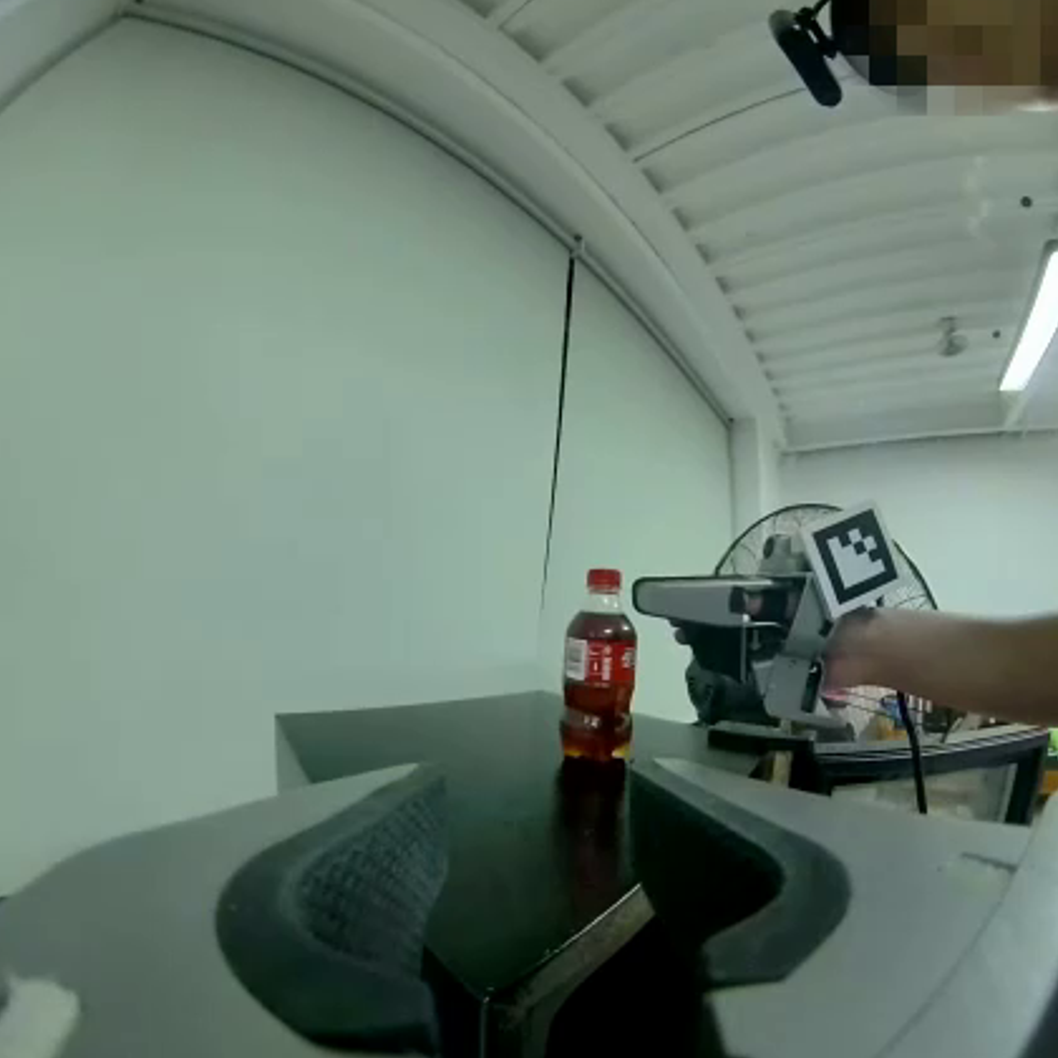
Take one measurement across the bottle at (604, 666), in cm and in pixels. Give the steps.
True size ≈ 5.5 cm
Opposite edges: (562, 665), (633, 668)
Size in pixels = √((633 − 562)² + (668 − 665)²) = 71 px
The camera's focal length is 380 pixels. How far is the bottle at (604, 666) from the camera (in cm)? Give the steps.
Depth = focal length × true size / size in pixels = 380 × 5.5 / 71 = 29.4 cm
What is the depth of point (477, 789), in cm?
22.6
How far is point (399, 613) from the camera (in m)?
0.78
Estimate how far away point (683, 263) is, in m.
1.42
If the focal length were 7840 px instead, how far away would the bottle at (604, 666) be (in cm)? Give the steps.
Depth = focal length × true size / size in pixels = 7840 × 5.5 / 71 = 607.3 cm
